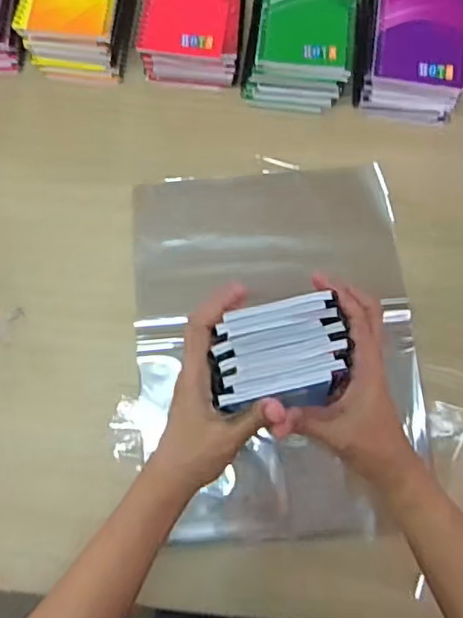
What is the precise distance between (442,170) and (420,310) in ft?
0.517

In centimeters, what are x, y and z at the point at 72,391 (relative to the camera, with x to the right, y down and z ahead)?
(-15.8, 7.3, 60.7)

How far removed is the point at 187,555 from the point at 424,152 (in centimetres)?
45.5

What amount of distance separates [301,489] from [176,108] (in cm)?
39.7

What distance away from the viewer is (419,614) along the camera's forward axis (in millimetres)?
562

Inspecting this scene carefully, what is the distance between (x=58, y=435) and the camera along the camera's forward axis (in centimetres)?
60.6

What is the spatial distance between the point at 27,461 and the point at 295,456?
0.834ft

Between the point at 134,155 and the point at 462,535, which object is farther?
the point at 134,155

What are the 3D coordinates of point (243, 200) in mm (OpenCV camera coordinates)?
(12, -121, 620)

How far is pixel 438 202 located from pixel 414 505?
30.0 centimetres

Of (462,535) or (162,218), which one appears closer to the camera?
(462,535)

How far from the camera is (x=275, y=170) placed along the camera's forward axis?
2.022ft

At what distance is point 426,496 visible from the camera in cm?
47.4

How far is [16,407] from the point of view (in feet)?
1.988

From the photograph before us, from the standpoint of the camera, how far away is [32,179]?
24.79 inches

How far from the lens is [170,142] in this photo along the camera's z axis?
61.7cm

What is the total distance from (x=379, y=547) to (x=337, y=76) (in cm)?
42.5

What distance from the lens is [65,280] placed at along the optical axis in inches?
24.15

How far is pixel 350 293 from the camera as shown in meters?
0.495

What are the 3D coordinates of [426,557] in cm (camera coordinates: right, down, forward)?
(13.6, 16.5, 47.4)
